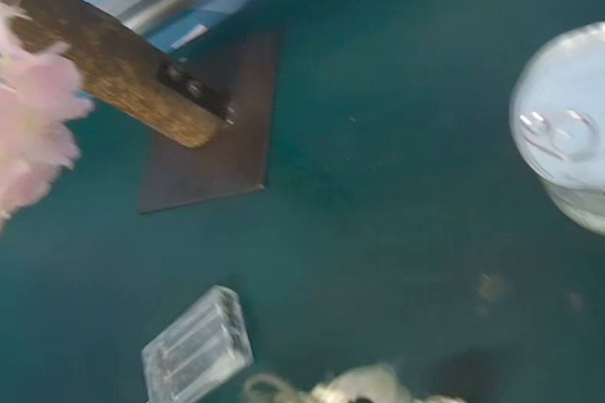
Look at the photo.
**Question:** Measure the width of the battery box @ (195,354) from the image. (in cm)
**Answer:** 5.9 cm.

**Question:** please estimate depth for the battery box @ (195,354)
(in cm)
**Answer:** 35.8 cm.

